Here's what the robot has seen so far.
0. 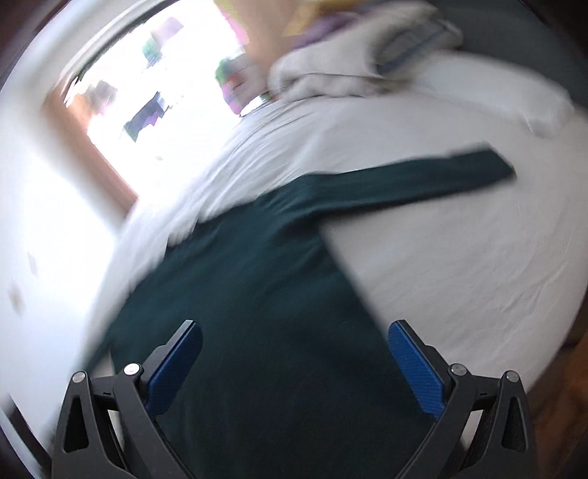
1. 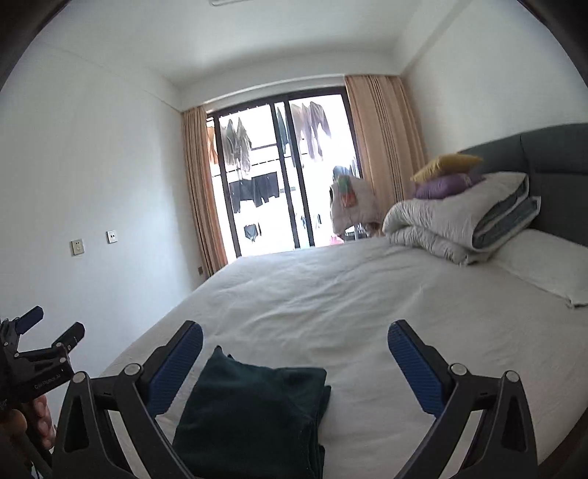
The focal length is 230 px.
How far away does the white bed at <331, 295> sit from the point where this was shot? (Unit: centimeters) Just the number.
76.1

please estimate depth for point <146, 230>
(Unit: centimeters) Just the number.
161.6

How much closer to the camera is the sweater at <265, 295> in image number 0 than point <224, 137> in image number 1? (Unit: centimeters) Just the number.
241.0

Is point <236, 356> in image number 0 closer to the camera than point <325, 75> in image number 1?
yes

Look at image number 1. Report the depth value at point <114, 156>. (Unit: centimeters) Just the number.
116.6

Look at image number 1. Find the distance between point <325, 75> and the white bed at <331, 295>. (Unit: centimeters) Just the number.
290.3

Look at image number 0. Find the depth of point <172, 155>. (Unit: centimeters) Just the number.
241.2

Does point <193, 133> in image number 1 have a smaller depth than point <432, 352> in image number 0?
no

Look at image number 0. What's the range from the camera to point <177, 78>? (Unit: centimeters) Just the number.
177.5

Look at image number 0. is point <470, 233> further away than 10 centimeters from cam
yes

